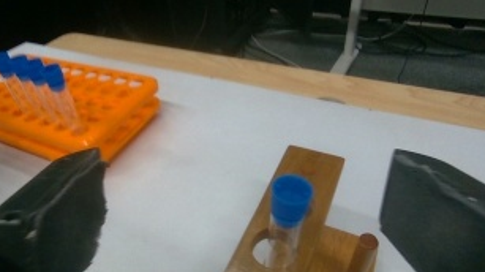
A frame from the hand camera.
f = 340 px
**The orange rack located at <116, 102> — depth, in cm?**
35.6

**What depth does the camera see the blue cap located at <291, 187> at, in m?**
0.140

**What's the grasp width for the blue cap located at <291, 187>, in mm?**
15

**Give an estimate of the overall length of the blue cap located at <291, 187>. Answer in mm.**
22

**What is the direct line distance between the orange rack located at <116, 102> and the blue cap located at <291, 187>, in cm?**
26.0

